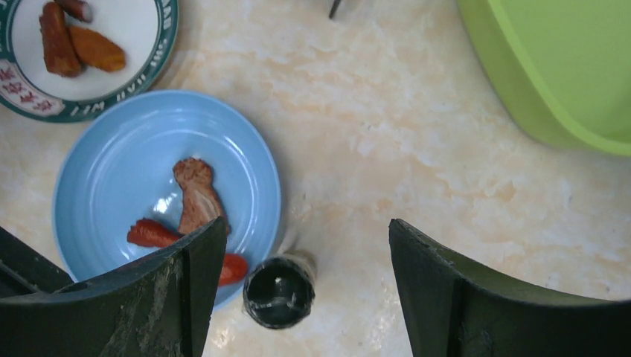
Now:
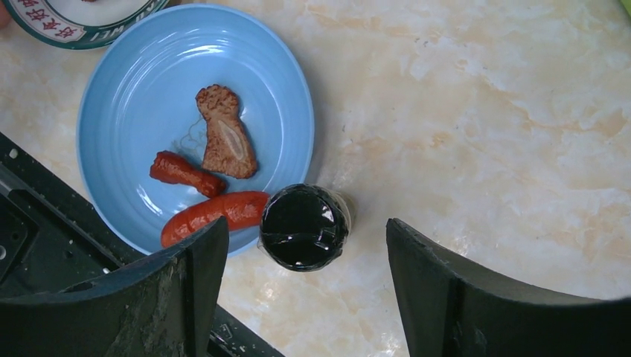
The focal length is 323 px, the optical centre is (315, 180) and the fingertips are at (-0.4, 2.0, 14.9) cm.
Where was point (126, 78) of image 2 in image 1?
[105, 149]
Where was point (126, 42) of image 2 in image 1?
[109, 118]
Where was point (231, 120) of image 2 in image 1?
[206, 189]
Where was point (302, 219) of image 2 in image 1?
[278, 286]
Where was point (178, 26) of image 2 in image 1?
[158, 107]
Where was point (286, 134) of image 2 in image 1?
[255, 201]
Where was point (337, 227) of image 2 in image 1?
[307, 293]
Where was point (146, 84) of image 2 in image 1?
[125, 155]
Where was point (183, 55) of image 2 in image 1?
[161, 131]
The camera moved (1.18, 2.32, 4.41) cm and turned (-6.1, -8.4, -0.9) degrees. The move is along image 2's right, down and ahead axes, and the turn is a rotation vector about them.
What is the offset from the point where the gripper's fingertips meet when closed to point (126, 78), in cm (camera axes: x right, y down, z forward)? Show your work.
Match in image 1: (105, 149)
Lens distortion: small
Without the rotation = (105, 149) rotated by (6.1, 8.4, 0.9) degrees = (165, 115)
Shift in x = 165 − 126 = 39 px
Pixels from centre = 165 − 315 = -150 px
Depth = (focal length × move right − pixels from centre × move ahead) ÷ shift = (323 × 1.18 − (-150) × 4.41) ÷ 39 = (381.14 − (-661.5)) ÷ 39 = 1042.64 ÷ 39 = 26.7 cm
Right of the camera ≈ -15.9 cm
Down from the camera ≈ -8.6 cm
Offset = (right, down, depth) − fingertips = (-15.9, -8.6, 26.7) − (-0.4, 2.0, 14.9) = (-15.5, -10.6, 11.8) cm
Is that point where the fingertips would close? no
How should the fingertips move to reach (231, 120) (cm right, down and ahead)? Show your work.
Match in image 1: (206, 189)
Lens distortion: small
Without the rotation = (206, 189) rotated by (6.1, 8.4, 0.9) degrees = (257, 154)
Shift in y = 154 − 120 = 34 px
Pixels from centre = 154 − 180 = -26 px
Depth = (focal length × move down − pixels from centre × move ahead) ÷ shift = (323 × 2.32 − (-26) × 4.41) ÷ 34 = (749.36 − (-114.66)) ÷ 34 = 864.02 ÷ 34 = 25.4 cm
Right of the camera = (x − centre x) × depth ÷ focal length = (231 − 315) × 25.4 ÷ 323 = -6.6 cm
Down from the camera = (y − centre y) × depth ÷ focal length = (120 − 180) × 25.4 ÷ 323 = -4.7 cm
Offset = (right, down, depth) − fingertips = (-6.6, -4.7, 25.4) − (-0.4, 2.0, 14.9) = (-6.2, -6.7, 10.5) cm
Is that point where the fingertips would close? no
